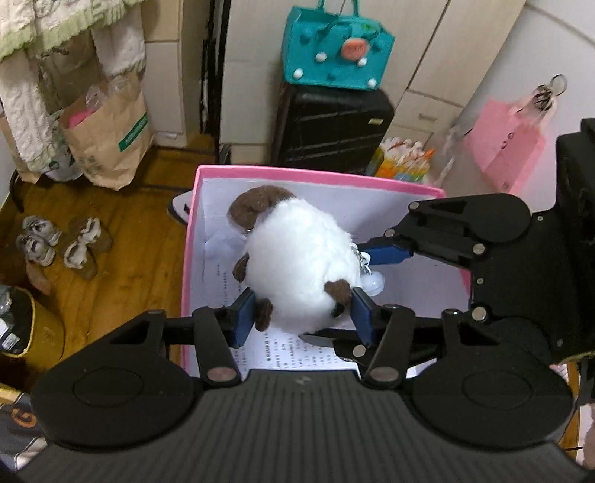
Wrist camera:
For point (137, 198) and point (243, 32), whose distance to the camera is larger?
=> Point (137, 198).
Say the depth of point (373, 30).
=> 0.584 meters.
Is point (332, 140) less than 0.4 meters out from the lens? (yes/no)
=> No.
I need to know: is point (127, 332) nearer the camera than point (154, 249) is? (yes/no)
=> Yes.
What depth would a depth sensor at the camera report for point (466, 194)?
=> 1.068 meters.
